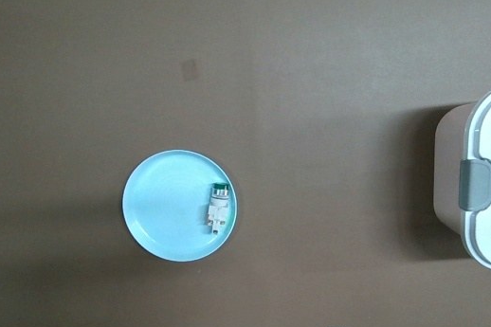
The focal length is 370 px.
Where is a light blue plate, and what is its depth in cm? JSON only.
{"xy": [167, 190], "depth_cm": 60.3}
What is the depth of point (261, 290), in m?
0.641
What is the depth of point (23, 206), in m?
0.613
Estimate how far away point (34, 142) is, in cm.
59.2
